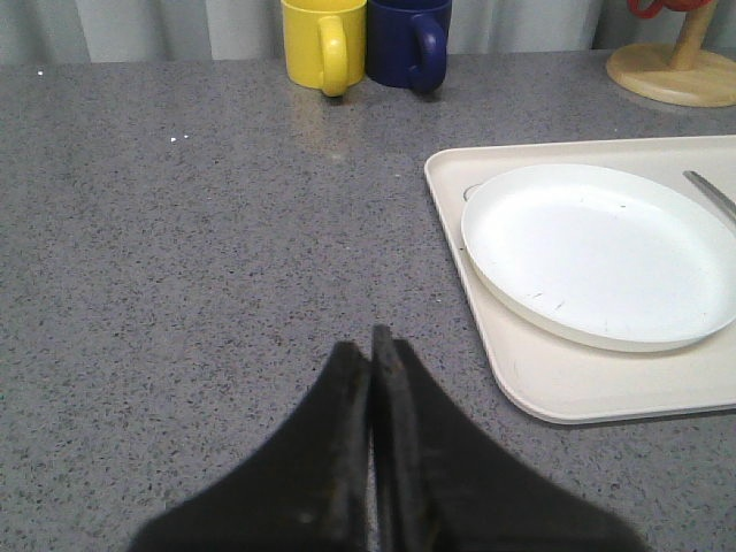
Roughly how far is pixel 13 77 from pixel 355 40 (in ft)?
1.217

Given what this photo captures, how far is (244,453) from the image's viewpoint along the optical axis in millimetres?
280

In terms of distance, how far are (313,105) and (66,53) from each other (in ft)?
1.044

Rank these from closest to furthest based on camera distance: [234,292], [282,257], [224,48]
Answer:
[234,292], [282,257], [224,48]

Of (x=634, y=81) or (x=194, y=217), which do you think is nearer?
(x=194, y=217)

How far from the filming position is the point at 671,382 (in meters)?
0.316

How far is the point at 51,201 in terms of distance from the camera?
43.8 centimetres

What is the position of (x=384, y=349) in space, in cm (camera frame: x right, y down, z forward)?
(0.3, 2.0, 11.4)

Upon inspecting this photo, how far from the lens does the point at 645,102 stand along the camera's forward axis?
58.7 centimetres

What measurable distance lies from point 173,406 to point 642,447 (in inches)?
9.55

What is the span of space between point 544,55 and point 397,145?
285mm

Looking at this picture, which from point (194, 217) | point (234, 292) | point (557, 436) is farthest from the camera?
point (194, 217)

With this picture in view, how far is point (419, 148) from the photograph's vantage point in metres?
0.509

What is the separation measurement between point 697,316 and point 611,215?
0.350ft

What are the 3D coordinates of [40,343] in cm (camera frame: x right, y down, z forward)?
(-19.2, 5.4, 33.2)

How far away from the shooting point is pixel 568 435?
29.1 centimetres

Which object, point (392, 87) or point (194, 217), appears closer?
point (194, 217)

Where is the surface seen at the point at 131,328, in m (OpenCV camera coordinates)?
(-0.143, 0.047, 0.341)

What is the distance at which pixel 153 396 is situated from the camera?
1.002 feet

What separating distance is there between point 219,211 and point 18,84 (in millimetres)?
334

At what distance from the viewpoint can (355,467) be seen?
0.079m

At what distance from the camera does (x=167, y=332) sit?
339mm

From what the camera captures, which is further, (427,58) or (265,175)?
(427,58)
